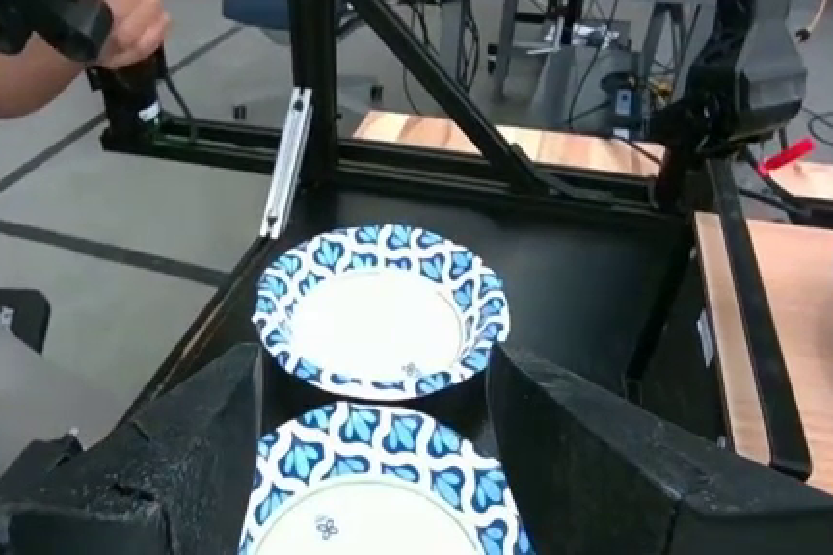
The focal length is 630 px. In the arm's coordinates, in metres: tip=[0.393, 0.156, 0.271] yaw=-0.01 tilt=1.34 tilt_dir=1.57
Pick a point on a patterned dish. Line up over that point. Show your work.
Patterned dish: pixel (382, 309)
Spot straight below the gripper: below the image
Offset right in the image ≈ 0.019 m
Offset up in the image ≈ 0.329 m
Image right, in the arm's axes = (cos(yaw), sin(yaw)) = (cos(-0.01), sin(-0.01)) = (1.000, -0.010)
Image up, in the arm's axes = (-sin(yaw), cos(yaw)) = (0.010, 1.000)
Move = offset right × image right + offset up × image up = 0.019 × (1.000, -0.010) + 0.329 × (0.010, 1.000) = (0.022, 0.329) m
Target = tip + move = (0.393, 0.156) + (0.022, 0.329) = (0.415, 0.485) m
Length of the move = √(0.022² + 0.329²) = 0.330 m
Already lined up (within 0.02 m)? 0.330 ≥ 0.02, so no
